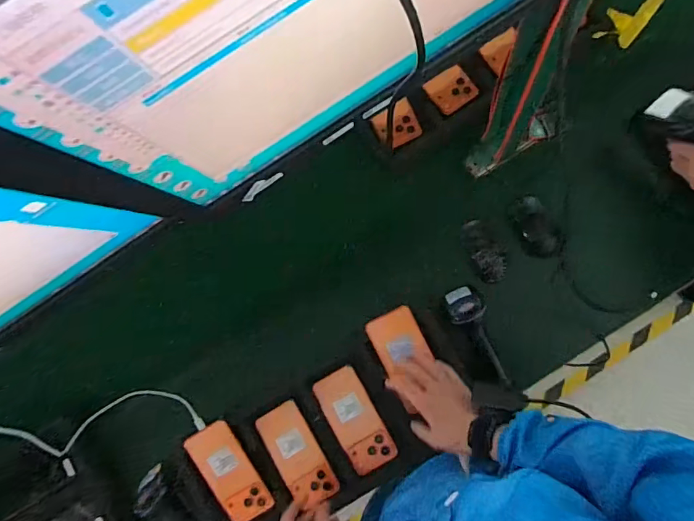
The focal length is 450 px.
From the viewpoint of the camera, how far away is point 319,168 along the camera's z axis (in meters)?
0.788

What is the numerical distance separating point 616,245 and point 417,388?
427 mm

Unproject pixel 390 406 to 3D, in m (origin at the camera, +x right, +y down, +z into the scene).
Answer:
(0.072, 0.237, 0.733)

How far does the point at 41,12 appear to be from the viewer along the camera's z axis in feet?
0.544

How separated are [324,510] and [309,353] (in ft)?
0.763

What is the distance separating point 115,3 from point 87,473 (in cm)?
90.6

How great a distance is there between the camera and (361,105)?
0.371 m

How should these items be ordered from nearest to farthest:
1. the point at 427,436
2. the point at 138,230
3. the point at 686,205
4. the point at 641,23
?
the point at 138,230 → the point at 641,23 → the point at 427,436 → the point at 686,205

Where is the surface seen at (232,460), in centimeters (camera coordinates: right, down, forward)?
(-18.0, 32.2, 75.1)

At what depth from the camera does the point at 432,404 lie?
63.7 centimetres

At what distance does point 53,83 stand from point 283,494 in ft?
2.293

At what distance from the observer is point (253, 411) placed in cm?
76.3

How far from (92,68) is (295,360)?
2.028ft

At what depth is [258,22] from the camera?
22.4 cm

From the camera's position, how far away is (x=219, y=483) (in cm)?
74.5

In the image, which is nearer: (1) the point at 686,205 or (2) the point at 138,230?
(2) the point at 138,230

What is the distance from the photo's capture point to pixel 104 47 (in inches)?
7.57

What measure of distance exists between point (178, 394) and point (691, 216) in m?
0.876

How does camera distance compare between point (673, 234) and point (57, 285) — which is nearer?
point (57, 285)

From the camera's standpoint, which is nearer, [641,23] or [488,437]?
[641,23]

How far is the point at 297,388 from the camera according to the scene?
760 mm

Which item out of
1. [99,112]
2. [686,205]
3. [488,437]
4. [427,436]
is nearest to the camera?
[99,112]

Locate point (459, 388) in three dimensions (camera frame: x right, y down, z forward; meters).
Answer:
(0.164, 0.185, 0.645)
